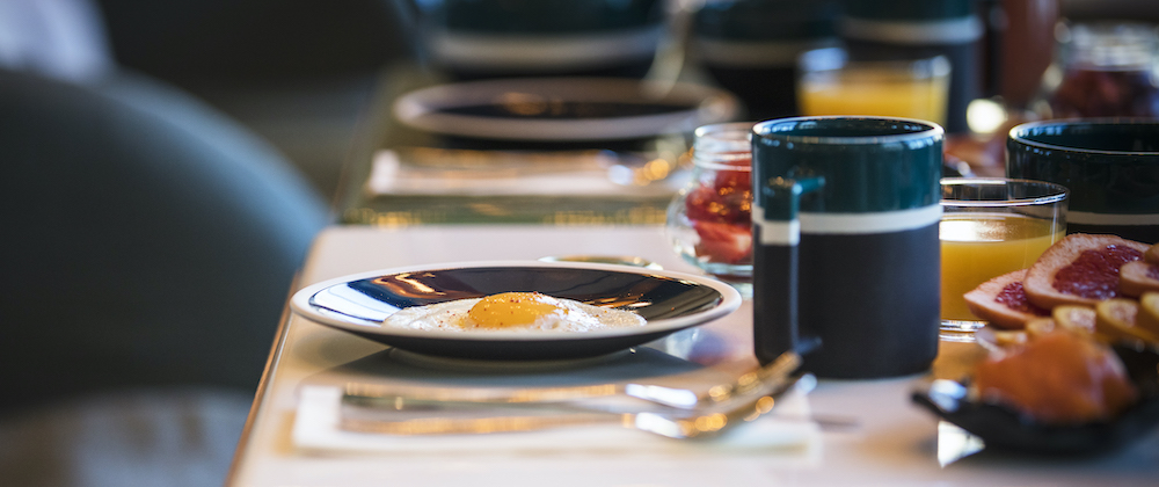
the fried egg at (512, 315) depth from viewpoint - 759mm
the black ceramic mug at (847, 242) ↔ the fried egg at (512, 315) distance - 154mm
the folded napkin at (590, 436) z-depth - 661mm
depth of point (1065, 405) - 628mm
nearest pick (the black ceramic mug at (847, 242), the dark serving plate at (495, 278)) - the black ceramic mug
